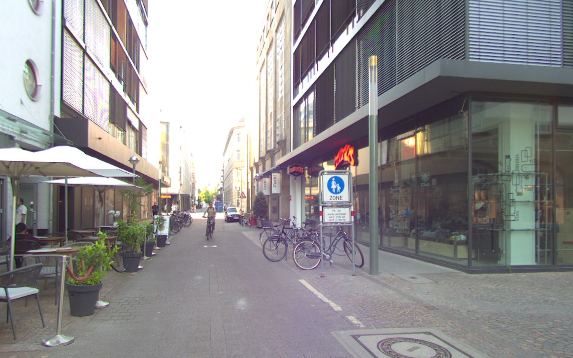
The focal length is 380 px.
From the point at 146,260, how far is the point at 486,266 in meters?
8.47

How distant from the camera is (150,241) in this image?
11195 mm

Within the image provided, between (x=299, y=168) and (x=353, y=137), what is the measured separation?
7424mm

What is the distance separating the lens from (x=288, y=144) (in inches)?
1037

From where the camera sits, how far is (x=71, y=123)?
13.5 meters

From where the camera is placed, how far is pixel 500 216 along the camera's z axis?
8879 mm

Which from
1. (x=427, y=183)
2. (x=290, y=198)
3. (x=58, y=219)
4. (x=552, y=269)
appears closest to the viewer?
(x=552, y=269)

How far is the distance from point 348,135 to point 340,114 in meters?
2.44

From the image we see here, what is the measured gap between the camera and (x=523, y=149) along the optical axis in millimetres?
8956

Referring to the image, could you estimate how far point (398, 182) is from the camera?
13.4 m

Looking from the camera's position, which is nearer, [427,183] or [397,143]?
[427,183]

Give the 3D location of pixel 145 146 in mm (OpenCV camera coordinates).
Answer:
(-12772, -2846, 33293)

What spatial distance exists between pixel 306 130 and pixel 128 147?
1344cm

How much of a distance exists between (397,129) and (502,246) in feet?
16.6

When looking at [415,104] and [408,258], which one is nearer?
[415,104]

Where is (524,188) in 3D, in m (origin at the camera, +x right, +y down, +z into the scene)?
(5.46, 0.23, 9.03)

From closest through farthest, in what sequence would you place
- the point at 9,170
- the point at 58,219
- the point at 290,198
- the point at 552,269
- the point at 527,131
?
the point at 9,170 < the point at 552,269 < the point at 527,131 < the point at 58,219 < the point at 290,198

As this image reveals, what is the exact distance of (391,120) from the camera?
11228 millimetres

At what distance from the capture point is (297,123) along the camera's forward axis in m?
23.3

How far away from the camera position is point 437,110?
10056 millimetres

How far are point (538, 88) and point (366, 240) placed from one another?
22.6 ft

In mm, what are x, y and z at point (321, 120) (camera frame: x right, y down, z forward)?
(1651, -2665, 18097)

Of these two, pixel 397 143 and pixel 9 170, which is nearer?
pixel 9 170
